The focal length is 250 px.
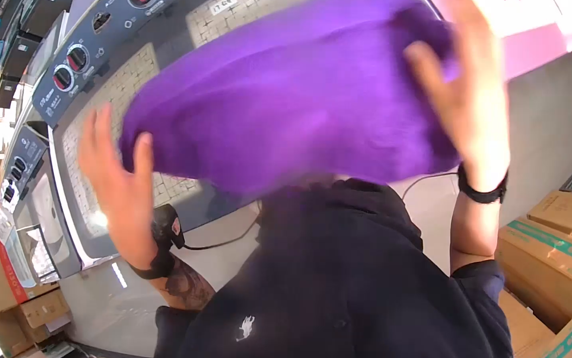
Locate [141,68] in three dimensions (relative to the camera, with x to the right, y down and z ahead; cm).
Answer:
(-28.9, -21.2, 38.5)

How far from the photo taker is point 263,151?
0.282 m

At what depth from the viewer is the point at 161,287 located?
0.275m

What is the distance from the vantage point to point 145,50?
1.265 feet

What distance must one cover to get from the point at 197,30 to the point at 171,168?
0.819ft

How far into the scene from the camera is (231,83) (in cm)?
23.0

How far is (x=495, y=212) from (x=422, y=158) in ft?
0.436

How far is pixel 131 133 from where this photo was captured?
0.825 ft

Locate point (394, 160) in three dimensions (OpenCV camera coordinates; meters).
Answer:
(0.137, -0.023, 0.288)

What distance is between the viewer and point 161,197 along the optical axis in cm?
39.8

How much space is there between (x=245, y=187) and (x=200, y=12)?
33.0 cm

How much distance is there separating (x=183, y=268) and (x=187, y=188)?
0.137 metres

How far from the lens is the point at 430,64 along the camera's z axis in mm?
171

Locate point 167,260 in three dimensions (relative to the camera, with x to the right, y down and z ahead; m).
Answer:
(-0.154, 0.107, 0.280)

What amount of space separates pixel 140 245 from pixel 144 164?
91 millimetres

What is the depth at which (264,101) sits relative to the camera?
0.246 metres

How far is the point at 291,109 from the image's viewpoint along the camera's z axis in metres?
0.249
